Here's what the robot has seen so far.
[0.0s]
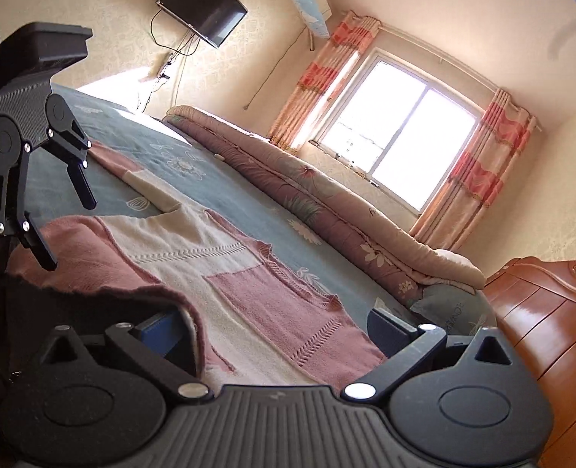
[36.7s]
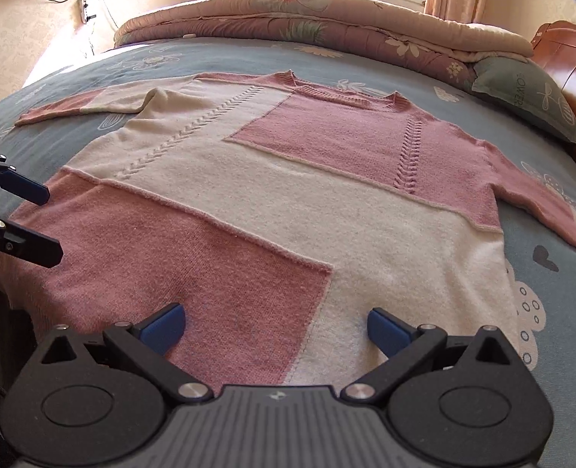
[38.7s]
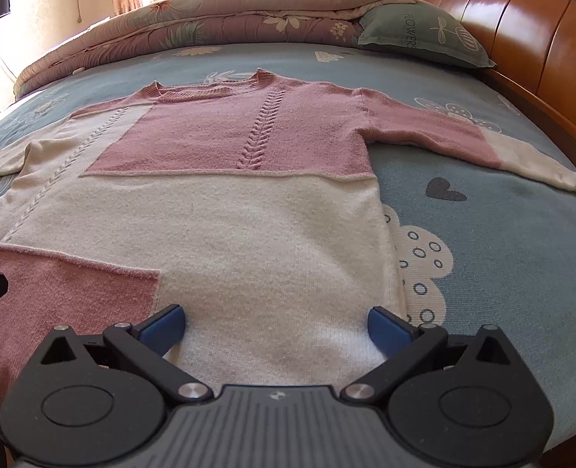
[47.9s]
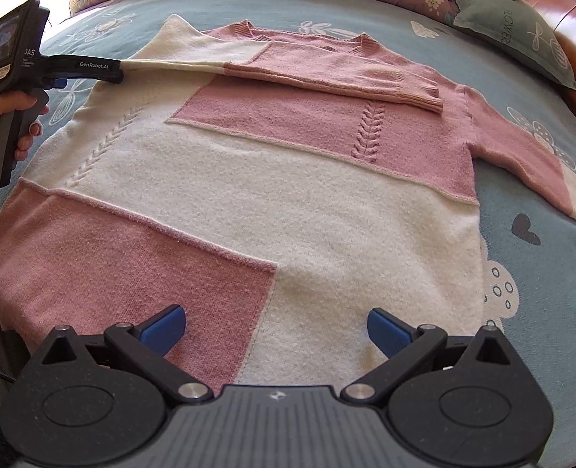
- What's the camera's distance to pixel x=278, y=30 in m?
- Approximately 0.37 m.
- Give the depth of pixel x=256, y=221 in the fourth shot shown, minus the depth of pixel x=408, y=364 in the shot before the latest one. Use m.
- 0.12 m.
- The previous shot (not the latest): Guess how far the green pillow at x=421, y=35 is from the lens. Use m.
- Approximately 0.61 m.
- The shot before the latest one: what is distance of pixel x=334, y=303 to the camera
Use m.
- Approximately 0.15 m.
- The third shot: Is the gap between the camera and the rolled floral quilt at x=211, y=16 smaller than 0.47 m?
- No.
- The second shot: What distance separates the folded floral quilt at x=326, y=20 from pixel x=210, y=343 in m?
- Approximately 1.06 m.
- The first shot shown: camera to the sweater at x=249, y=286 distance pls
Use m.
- Approximately 0.46 m.
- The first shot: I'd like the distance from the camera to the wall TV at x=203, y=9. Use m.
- Approximately 1.48 m.
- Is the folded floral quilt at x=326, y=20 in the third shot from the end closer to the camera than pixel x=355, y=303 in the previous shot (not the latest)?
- No.
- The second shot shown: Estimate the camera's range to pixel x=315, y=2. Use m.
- Approximately 0.74 m.
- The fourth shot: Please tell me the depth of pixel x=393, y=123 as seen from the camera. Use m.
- Approximately 0.24 m.
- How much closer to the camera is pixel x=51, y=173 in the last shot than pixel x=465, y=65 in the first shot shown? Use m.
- 1.96 m.
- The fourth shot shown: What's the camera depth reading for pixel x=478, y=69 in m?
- Approximately 0.39 m.
